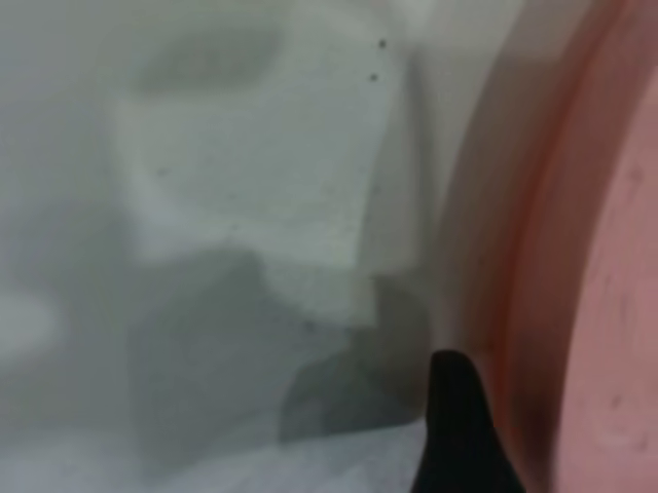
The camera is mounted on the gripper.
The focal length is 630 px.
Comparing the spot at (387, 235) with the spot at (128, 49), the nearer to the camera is the spot at (128, 49).
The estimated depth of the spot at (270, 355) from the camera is 0.104 m.
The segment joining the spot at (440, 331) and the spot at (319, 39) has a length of 0.060 m.
